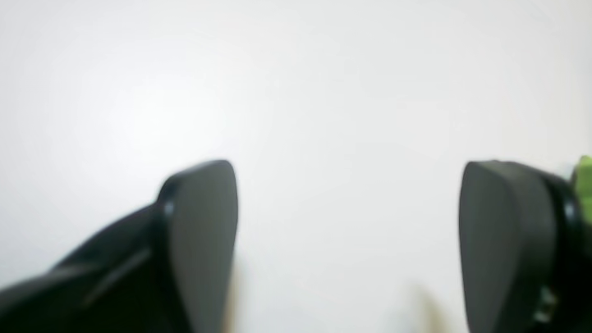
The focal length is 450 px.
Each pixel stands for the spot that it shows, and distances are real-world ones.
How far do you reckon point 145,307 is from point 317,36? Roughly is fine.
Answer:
0.12 m
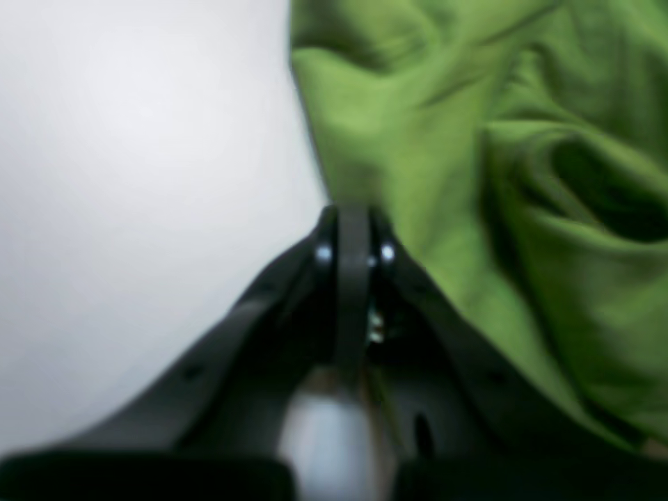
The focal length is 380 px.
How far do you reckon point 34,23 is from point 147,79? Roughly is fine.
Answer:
0.03 m
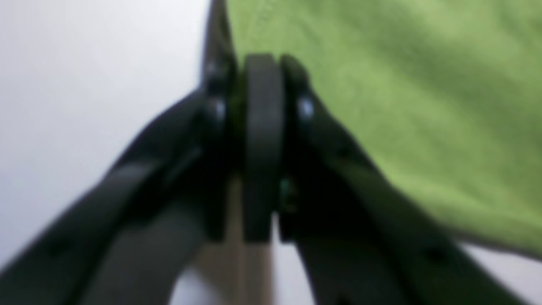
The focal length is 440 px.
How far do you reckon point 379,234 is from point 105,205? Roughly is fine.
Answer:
0.04 m
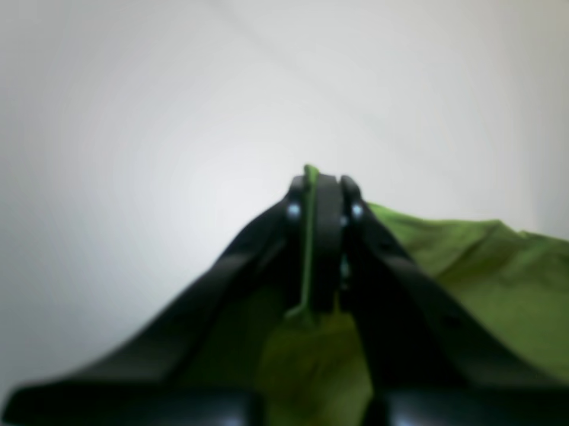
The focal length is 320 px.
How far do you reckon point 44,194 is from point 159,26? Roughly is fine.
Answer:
0.16 m
